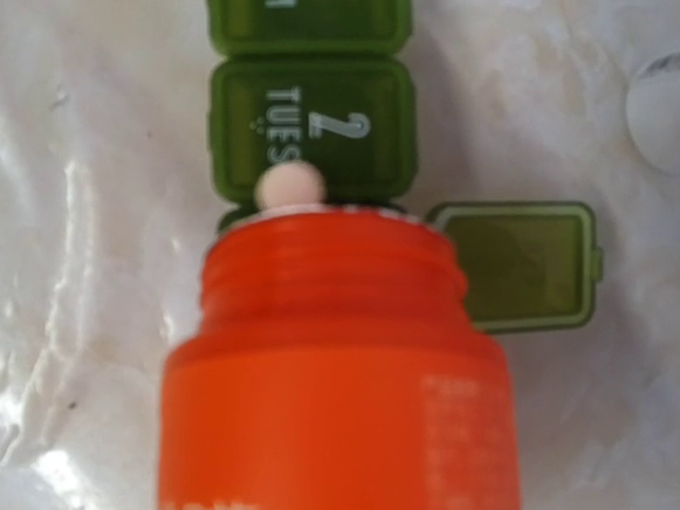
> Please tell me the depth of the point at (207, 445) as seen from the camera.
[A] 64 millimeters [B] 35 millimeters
[A]
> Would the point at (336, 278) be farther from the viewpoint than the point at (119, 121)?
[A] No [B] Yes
[A]
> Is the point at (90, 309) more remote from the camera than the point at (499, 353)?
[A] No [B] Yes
[B]
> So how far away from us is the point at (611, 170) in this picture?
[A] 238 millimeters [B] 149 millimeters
[B]
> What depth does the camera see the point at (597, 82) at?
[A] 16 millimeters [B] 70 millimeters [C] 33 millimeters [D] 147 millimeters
[D]
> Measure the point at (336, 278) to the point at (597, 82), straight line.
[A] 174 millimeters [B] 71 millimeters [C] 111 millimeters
[C]
